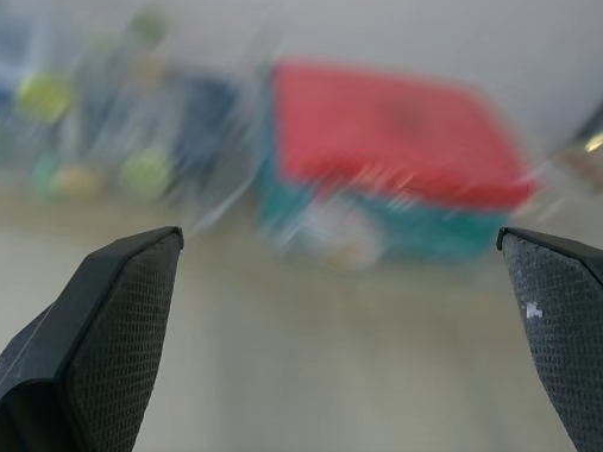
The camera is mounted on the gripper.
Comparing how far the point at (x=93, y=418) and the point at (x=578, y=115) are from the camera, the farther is the point at (x=578, y=115).
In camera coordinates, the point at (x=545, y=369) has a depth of nine centimetres.
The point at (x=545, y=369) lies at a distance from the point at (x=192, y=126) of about thirty-five centimetres.
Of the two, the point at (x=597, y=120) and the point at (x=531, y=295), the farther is the point at (x=597, y=120).
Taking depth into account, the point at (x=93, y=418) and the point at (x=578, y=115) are one hundred centimetres apart.
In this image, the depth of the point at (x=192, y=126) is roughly thirty-nine centimetres.
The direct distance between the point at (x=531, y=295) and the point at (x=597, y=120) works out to ninety-five centimetres.
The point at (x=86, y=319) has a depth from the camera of six centimetres.
